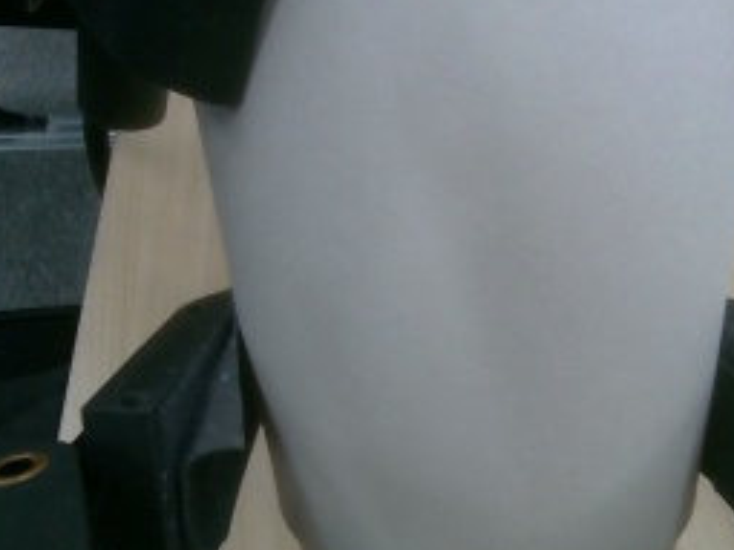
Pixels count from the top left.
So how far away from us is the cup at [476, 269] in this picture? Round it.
roughly 6 centimetres
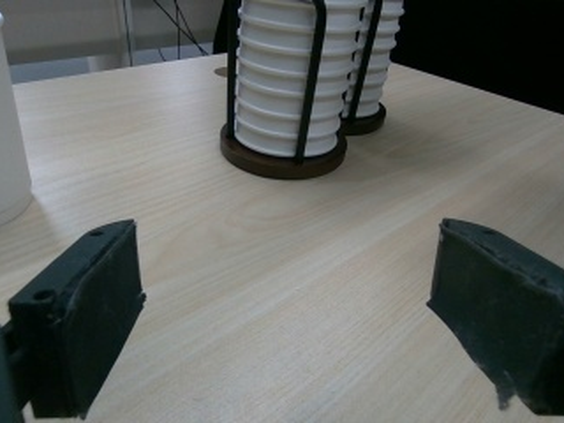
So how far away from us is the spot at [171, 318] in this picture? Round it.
roughly 18 centimetres
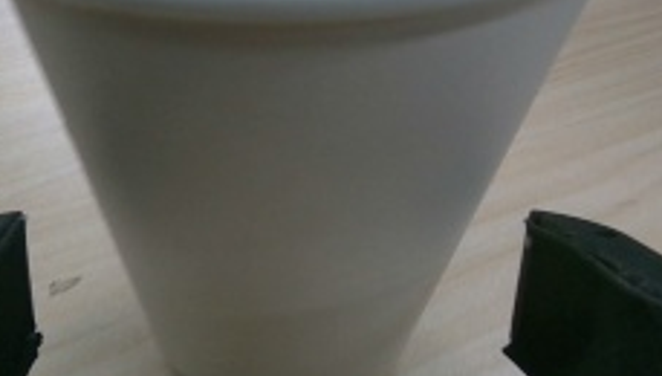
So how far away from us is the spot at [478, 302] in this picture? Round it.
roughly 17 centimetres
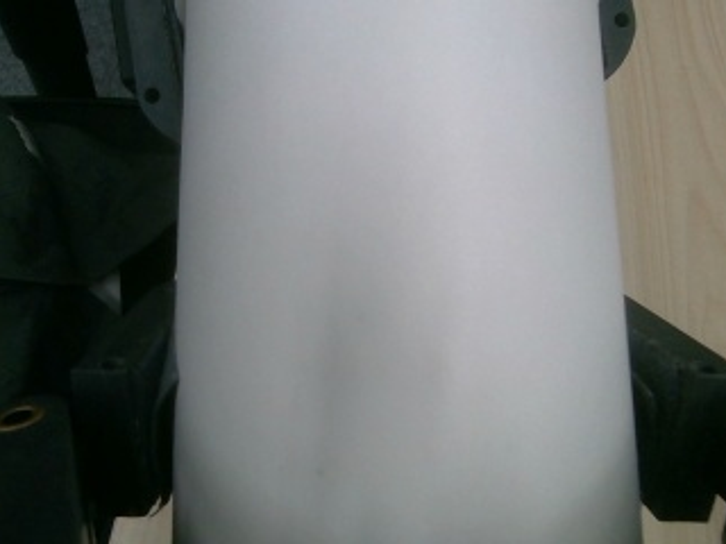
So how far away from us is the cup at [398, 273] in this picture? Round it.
roughly 5 centimetres
